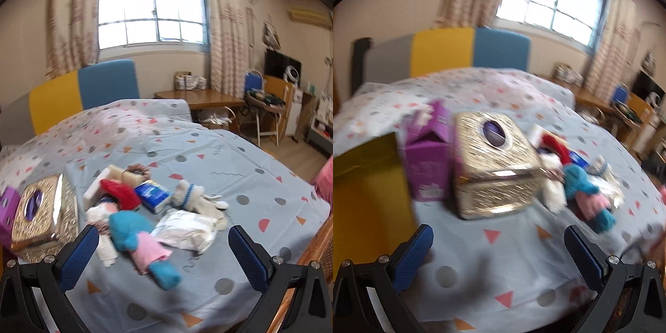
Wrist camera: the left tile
Q: The blue tissue pack at 151,195 and the white plastic pouch at 187,231: which of them is farther from the lens? Return JSON.
A: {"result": "blue tissue pack"}
Q: Camera distance of point 228,256, in cm? No need to be exact. Return JSON.
A: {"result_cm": 22}
Q: Can you tell if the gold box at 44,218 is closer to the camera than the white textured cloth at 101,214? Return JSON.
A: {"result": true}
